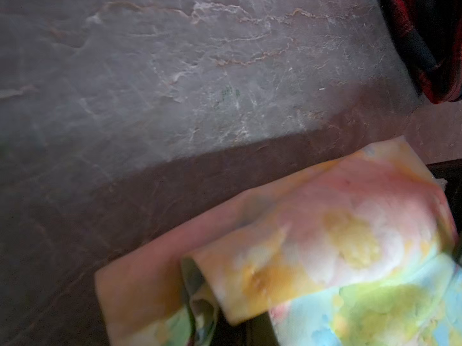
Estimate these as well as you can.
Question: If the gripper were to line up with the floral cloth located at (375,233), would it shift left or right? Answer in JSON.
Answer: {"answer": "right"}

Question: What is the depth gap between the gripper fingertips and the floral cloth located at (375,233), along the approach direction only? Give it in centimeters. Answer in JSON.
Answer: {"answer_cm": 0.6}

